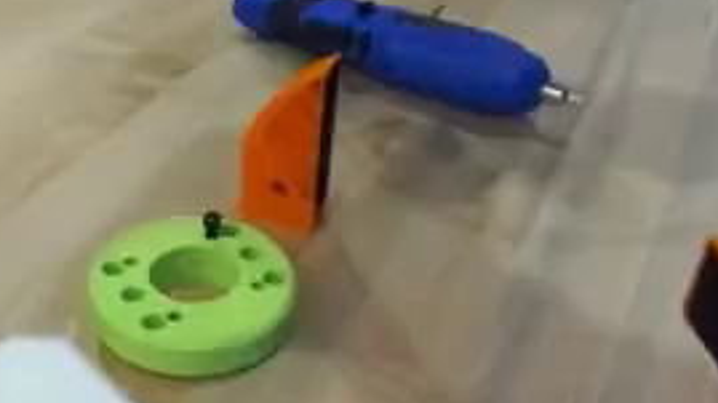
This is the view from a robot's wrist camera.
(1) From this vantage point, how far off is the green disc near <193, 292>?
Solution: ~43.0 cm
(2) I'm about to grab the green disc near <193, 292>. How wide is it?
Solution: ~8.5 cm
